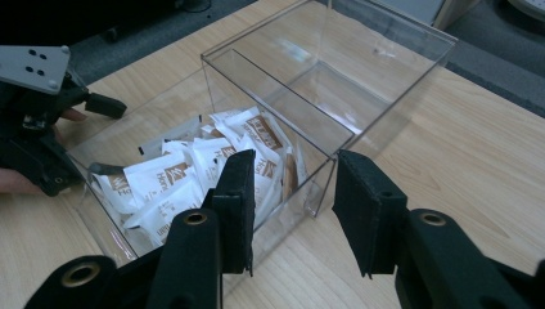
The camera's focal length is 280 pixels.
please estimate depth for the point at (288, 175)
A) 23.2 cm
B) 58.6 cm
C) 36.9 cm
A
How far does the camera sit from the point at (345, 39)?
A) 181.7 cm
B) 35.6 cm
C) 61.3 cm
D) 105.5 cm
B
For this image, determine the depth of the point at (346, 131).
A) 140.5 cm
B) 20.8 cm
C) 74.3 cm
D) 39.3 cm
B
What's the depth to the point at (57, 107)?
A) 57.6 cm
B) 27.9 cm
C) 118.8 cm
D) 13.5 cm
B
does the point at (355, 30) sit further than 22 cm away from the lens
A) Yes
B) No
A
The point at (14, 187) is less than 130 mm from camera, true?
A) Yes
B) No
B
